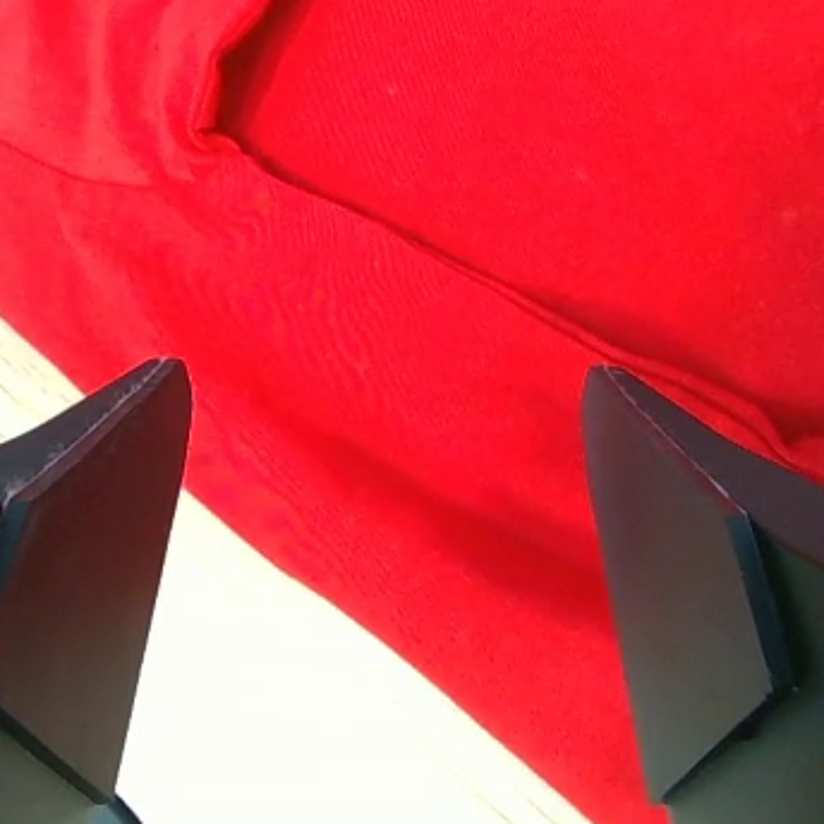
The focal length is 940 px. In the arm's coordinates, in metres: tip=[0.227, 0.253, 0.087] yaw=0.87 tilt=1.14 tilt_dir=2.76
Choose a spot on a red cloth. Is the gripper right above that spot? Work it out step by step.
Red cloth: at (326, 53)
Where the gripper would land: (562, 404)
Offset right in the picture ~ -0.064 m
Offset up in the picture ~ 0.095 m
Picture right, in the arm's axes = (cos(yaw), sin(yaw)) = (cos(0.87), sin(0.87)) = (0.645, 0.764)
Picture up, in the arm's axes = (-sin(yaw), cos(yaw)) = (-0.764, 0.645)
Move = offset right * picture right + offset up * picture up = -0.064 * (0.645, 0.764) + 0.095 * (-0.764, 0.645) = (-0.114, 0.012) m
Goal = tip + move = (0.227, 0.253) + (-0.114, 0.012) = (0.113, 0.265) m
Distance to move = sqrt((-0.114)**2 + 0.012**2) = 0.115 m
Lined up (within 0.02 m)? 0.115 >= 0.02, so no
